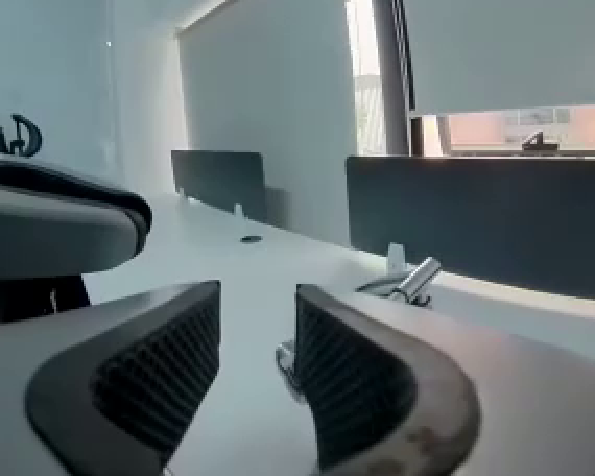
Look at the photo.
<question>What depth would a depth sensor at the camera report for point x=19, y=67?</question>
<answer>44.1 in</answer>
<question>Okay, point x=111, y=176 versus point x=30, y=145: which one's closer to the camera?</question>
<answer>point x=30, y=145</answer>
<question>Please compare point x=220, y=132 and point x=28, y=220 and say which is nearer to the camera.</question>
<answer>point x=28, y=220</answer>
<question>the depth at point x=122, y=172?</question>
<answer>64.4 in</answer>
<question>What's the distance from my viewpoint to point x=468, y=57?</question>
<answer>26.2 in</answer>
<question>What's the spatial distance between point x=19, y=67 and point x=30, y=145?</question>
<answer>25.9 in</answer>
